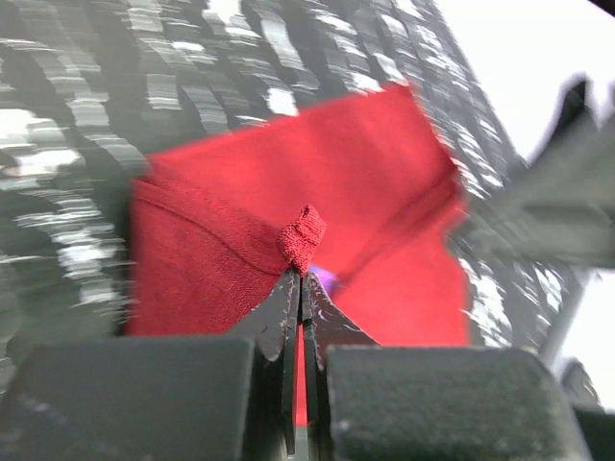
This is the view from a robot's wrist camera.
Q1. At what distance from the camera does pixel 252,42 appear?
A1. Somewhere near 32.2cm.

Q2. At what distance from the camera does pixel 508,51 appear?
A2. Somewhere near 55.1cm.

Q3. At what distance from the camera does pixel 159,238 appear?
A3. Somewhere near 22.0cm.

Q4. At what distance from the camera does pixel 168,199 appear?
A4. Somewhere near 23.0cm.

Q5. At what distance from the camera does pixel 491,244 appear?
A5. Somewhere near 16.6cm.

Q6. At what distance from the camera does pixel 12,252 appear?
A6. Somewhere near 18.8cm.

